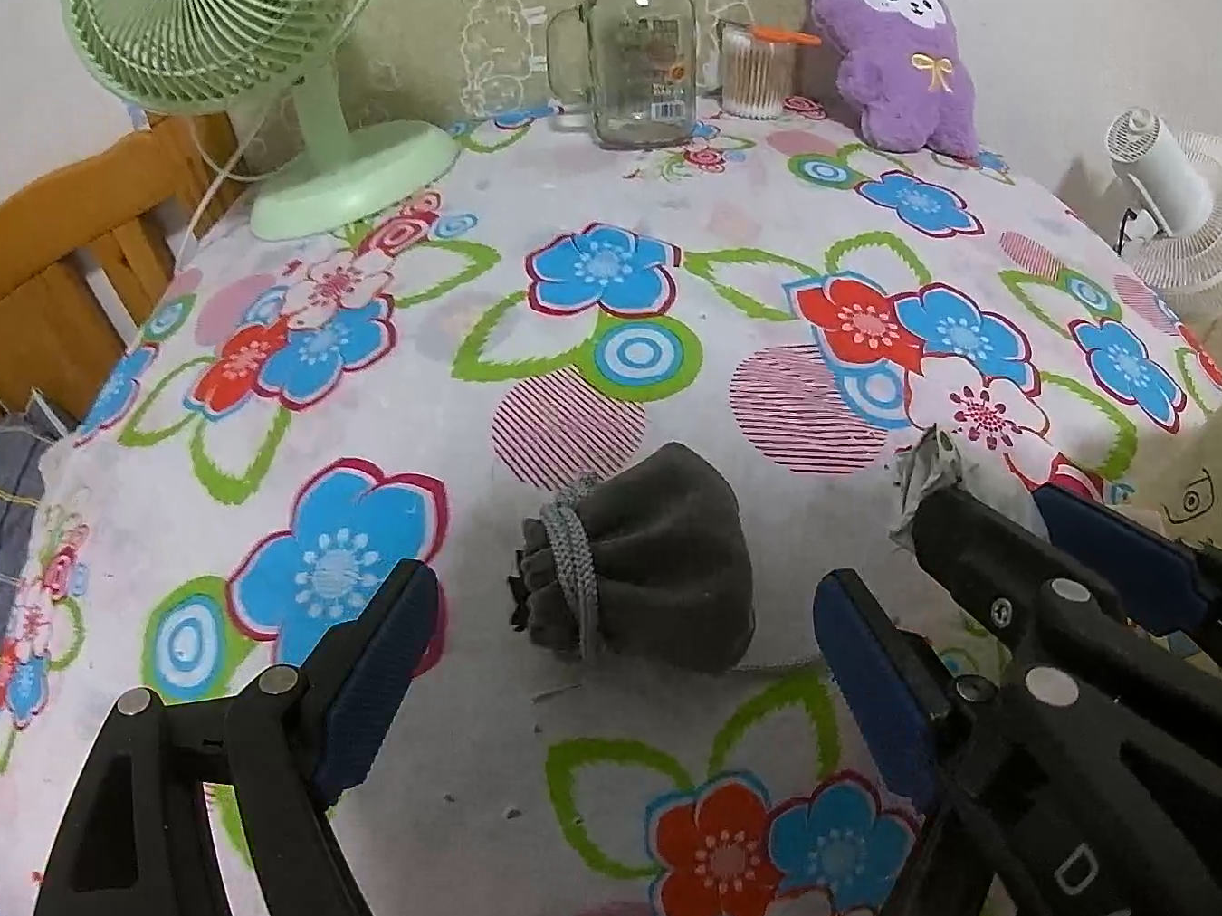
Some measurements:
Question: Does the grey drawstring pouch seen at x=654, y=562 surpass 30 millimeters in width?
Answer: Yes.

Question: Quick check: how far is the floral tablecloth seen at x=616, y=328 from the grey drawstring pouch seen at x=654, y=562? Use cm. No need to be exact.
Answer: 13 centimeters.

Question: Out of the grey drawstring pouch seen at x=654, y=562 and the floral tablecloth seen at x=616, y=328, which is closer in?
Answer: The grey drawstring pouch.

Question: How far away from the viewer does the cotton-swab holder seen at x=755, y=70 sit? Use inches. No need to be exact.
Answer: 15 inches.

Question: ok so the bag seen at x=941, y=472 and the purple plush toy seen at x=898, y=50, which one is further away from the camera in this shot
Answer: The purple plush toy.

